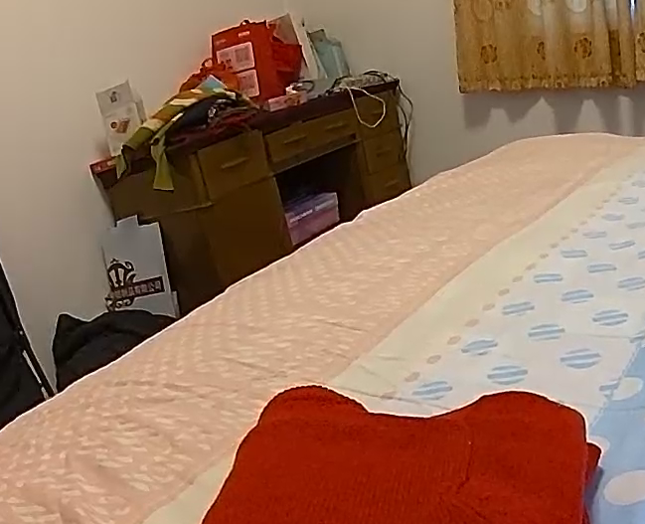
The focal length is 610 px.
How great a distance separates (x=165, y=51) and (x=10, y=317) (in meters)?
1.18

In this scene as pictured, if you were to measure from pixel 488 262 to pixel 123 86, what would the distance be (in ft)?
5.68

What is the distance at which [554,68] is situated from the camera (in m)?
2.09

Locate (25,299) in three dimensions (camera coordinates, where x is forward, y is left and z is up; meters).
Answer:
(1.934, 1.032, -0.057)

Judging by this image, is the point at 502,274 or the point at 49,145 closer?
the point at 502,274

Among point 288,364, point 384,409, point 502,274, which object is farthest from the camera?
point 502,274

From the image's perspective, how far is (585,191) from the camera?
2.771 ft

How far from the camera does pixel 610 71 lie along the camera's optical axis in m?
1.96

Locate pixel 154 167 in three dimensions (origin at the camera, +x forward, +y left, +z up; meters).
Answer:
(1.905, 0.546, 0.318)

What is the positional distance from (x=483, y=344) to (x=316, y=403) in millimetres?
180

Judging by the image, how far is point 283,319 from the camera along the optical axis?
2.095ft

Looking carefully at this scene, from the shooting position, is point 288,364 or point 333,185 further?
point 333,185

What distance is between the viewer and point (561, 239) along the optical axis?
0.68 meters

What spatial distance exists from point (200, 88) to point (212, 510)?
206.6cm

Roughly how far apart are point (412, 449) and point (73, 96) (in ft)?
6.99

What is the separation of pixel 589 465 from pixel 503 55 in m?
2.19

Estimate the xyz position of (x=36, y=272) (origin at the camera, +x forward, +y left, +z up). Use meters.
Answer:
(1.967, 1.001, 0.026)

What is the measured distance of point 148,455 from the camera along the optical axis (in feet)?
1.47

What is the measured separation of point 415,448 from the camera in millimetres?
296

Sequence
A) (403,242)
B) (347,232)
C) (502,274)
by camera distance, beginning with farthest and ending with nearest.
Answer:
(347,232), (403,242), (502,274)

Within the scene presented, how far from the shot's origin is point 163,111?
1909 millimetres

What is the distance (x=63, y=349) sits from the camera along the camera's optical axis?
6.358ft
